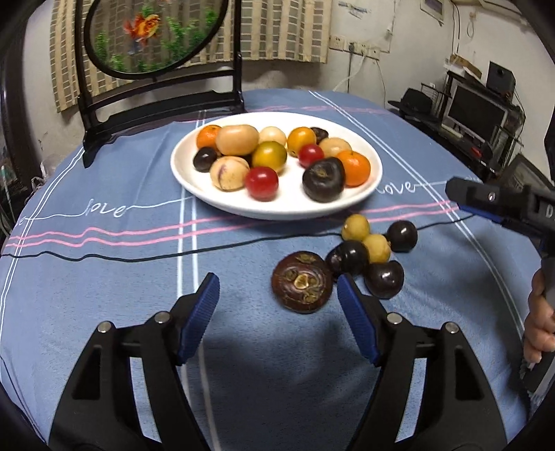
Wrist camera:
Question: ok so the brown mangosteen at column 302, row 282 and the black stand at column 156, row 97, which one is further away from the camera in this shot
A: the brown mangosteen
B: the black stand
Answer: B

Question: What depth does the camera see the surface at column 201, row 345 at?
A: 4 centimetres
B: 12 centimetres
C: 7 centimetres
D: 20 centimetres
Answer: B

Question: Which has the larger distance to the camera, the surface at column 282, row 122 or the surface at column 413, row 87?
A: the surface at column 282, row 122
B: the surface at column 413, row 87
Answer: B

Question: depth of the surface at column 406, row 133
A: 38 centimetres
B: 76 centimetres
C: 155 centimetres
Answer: A

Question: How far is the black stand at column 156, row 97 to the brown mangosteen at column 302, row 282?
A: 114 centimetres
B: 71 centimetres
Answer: A

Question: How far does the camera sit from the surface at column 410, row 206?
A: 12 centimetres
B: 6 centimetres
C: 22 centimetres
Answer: C

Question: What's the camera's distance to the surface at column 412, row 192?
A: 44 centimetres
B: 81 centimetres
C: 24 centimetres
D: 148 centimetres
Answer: C

